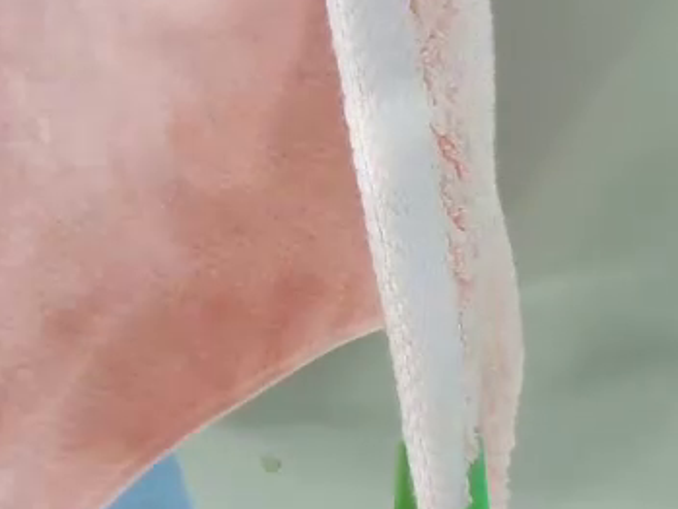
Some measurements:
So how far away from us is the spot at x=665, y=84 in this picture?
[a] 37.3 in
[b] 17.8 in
b
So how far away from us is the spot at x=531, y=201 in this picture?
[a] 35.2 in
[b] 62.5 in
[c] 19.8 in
c
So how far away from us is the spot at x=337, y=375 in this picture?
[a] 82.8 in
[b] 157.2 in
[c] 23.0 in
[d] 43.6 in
c
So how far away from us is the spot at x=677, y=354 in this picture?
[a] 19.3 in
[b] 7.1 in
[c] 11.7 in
a
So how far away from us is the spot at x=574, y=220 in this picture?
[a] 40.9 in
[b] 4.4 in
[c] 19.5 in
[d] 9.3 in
c
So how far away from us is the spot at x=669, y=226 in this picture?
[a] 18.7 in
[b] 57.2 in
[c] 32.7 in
a
